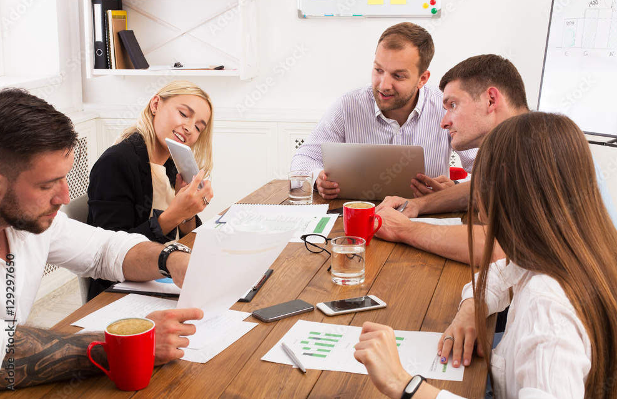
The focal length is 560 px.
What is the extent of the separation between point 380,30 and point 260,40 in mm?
699

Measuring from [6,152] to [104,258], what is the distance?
395 mm

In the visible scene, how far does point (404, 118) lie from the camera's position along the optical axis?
2.51 metres

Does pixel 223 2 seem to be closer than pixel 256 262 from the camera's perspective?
No

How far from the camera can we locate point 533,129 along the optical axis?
98 centimetres

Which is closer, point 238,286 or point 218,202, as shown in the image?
point 238,286

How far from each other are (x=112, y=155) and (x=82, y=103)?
75.4 inches

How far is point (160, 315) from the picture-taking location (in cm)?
103

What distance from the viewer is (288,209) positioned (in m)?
1.91

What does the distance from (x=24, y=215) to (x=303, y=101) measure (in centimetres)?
234

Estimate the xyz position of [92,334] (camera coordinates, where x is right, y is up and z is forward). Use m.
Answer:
(-0.38, -0.24, 0.99)

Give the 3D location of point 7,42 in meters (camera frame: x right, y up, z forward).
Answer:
(-1.71, 0.89, 3.18)

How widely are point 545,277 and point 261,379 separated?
50 centimetres

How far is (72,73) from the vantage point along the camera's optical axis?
3.37 metres

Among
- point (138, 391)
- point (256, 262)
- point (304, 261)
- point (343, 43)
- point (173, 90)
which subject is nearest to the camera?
point (138, 391)

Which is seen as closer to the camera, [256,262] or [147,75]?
[256,262]

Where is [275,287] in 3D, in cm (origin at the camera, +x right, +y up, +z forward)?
(-8, -20, 131)

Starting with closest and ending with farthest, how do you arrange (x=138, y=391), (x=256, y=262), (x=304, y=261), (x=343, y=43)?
(x=138, y=391)
(x=256, y=262)
(x=304, y=261)
(x=343, y=43)

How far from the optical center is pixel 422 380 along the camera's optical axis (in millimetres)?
867

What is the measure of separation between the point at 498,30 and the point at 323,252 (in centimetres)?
205

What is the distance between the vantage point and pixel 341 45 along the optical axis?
126 inches

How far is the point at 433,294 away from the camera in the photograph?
1.28 metres

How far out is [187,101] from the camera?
206cm
